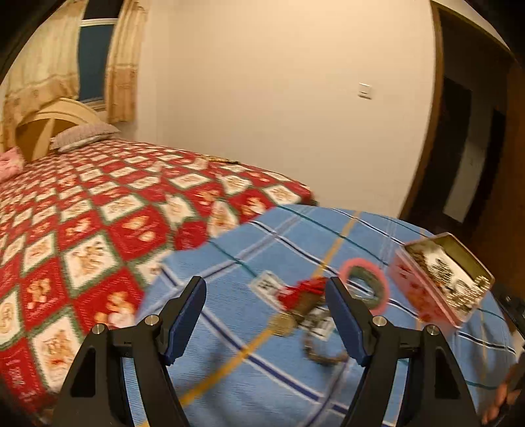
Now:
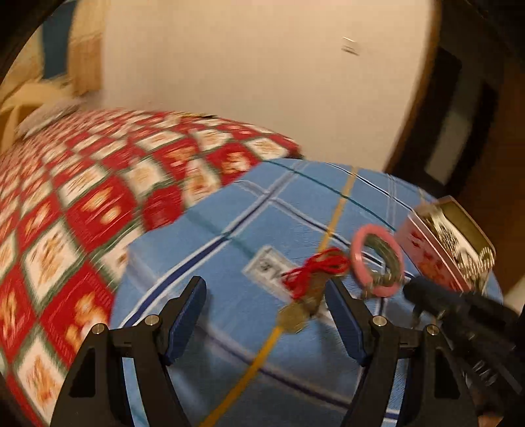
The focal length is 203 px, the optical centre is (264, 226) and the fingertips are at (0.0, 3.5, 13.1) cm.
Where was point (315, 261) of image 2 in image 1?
[307, 284]
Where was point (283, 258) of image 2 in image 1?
[280, 281]
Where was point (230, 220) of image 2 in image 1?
[241, 249]
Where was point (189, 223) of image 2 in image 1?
[208, 248]
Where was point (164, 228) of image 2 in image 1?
[188, 250]
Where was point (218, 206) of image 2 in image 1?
[233, 238]
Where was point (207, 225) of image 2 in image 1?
[223, 251]
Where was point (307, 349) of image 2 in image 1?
[292, 349]
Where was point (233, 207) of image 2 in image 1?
[246, 240]
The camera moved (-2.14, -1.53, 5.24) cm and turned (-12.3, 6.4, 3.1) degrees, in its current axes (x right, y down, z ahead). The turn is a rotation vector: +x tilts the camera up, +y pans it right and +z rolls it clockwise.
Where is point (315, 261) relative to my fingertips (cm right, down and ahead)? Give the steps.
In image 1: (307, 284)
Lens distortion: small
With the camera's turn undone = (307, 284) rotated by (12.3, -6.4, -3.1) degrees = (284, 237)
Parallax in x = 284 - 315 = -31 px
Pixels from centre = 284 - 264 = 20 px
Depth = (focal length * move right - pixels from centre * move ahead) / parallax = (203 * (-2.14) - 20 * 5.24) / (-31) = (-434.42 - 104.8) / (-31) = -539.22 / (-31) = 17.4 cm
Right of the camera ≈ 4.6 cm
Down from the camera ≈ 3.1 cm
From the fingertips = (right, down, depth) - fingertips = (4.6, 3.1, 17.4) - (0.0, 3.5, 13.1) = (4.6, -0.4, 4.3) cm
Would closing now pinch that exact spot? no
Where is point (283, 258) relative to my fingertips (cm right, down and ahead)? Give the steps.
In image 1: (280, 281)
Lens distortion: small
With the camera's turn undone = (280, 281) rotated by (12.3, -6.4, -3.1) degrees = (259, 236)
Parallax in x = 259 - 283 = -24 px
Pixels from centre = 259 - 264 = -5 px
Depth = (focal length * move right - pixels from centre * move ahead) / parallax = (203 * (-2.14) - (-5) * 5.24) / (-24) = (-434.42 - (-26.2)) / (-24) = -408.22 / (-24) = 17.0 cm
Right of the camera = (x - centre x) * depth / focal length = (283 - 264) * 17.0 / 203 = 1.6 cm
Down from the camera = (y - centre y) * depth / focal length = (258 - 226) * 17.0 / 203 = 2.7 cm
From the fingertips = (right, down, depth) - fingertips = (1.6, 2.7, 17.0) - (0.0, 3.5, 13.1) = (1.6, -0.8, 3.9) cm
Would closing now pinch that exact spot? no
